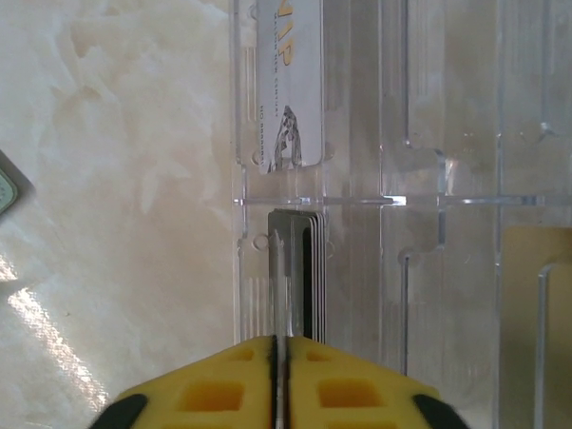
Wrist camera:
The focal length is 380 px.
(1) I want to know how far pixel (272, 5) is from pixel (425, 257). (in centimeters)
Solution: They're about 12.4 centimeters apart.
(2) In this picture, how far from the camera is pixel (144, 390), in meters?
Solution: It's about 0.065 meters away.
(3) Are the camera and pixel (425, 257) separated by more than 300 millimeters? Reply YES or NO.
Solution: NO.
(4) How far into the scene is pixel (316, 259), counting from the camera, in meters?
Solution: I'd estimate 0.112 meters.
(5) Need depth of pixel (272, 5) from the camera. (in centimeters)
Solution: Depth: 13.8 centimeters.
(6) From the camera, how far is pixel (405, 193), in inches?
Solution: Looks like 6.7 inches.
